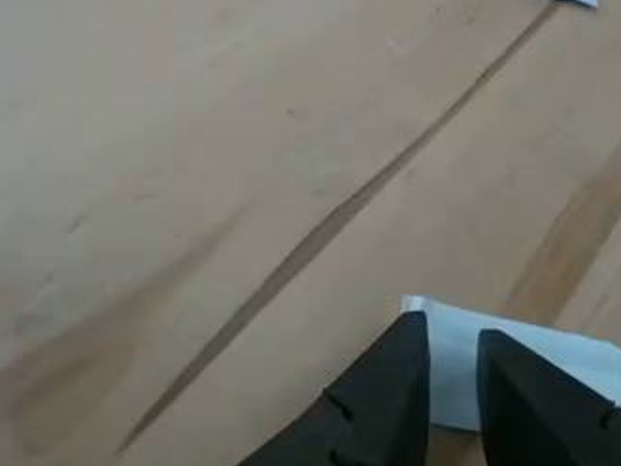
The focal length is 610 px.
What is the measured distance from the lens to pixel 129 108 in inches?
4.33

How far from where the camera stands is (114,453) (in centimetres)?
8.9

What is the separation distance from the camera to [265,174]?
11.1 centimetres

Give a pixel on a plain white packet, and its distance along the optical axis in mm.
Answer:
(612,376), 113 mm

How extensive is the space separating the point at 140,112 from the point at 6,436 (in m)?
0.055

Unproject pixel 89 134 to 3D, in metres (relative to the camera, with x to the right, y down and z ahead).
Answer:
(-0.036, -0.016, 0.107)

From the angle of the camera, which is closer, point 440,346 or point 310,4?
point 440,346

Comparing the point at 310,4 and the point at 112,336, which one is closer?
the point at 112,336

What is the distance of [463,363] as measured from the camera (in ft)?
0.350

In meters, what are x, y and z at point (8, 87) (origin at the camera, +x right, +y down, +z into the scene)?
(-0.048, -0.023, 0.106)

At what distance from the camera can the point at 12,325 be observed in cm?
9.3

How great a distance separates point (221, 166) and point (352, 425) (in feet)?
0.185

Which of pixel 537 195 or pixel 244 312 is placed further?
pixel 537 195

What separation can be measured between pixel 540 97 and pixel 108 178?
0.094 meters

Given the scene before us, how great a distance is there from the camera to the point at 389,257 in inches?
4.38

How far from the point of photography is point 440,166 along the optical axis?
0.122 metres

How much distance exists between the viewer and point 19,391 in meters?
0.090

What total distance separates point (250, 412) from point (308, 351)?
0.013 metres
